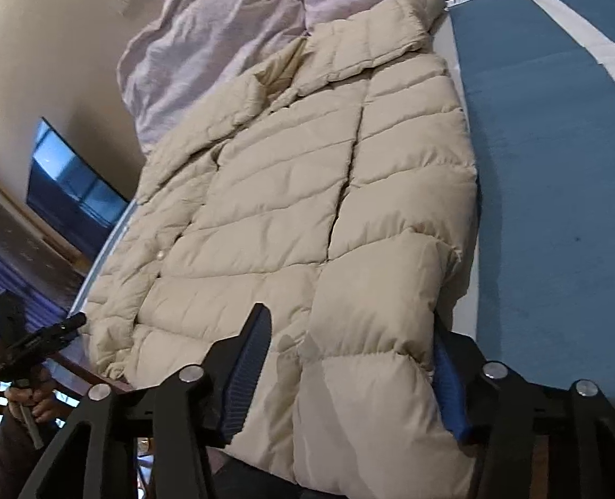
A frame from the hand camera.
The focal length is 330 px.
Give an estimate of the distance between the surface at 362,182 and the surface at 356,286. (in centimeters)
6.9 centimeters
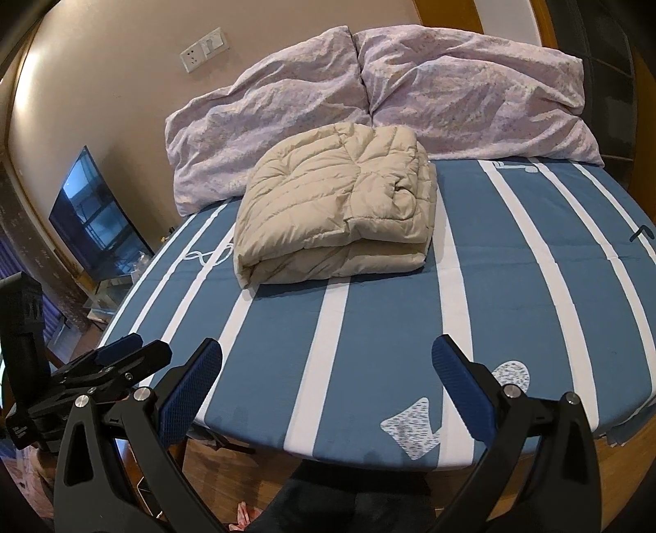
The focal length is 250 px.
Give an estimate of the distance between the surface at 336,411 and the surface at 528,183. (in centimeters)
45.9 centimeters
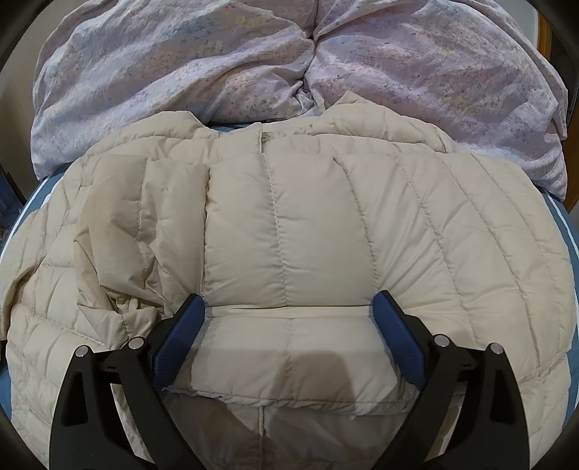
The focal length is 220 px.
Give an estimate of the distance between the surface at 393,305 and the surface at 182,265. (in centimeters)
10.0 centimeters
